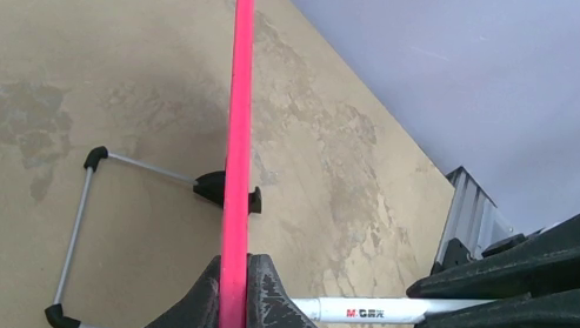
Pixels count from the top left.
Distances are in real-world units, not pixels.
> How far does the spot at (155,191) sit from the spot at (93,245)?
I'd say 8.2 cm.
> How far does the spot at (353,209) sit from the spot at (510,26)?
I'd say 38.1 cm.
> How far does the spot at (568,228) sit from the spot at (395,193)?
I'd say 53.8 cm.
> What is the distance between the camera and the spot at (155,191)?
I'd estimate 44.7 cm.
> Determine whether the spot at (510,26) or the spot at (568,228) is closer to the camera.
Looks like the spot at (568,228).
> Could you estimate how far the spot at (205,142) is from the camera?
52.4 cm, roughly.
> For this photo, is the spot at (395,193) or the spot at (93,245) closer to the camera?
the spot at (93,245)
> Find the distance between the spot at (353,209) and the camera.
Approximately 63.7 cm.
